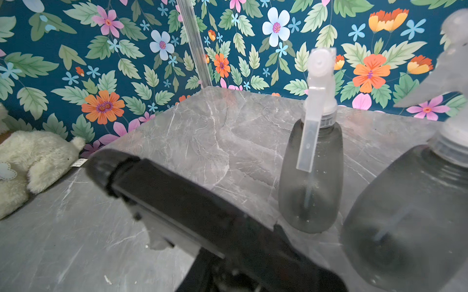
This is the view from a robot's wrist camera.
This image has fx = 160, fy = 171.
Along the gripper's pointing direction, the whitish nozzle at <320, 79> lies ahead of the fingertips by 48 mm.
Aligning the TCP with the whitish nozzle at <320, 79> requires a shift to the right.
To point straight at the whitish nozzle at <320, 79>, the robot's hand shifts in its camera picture up.
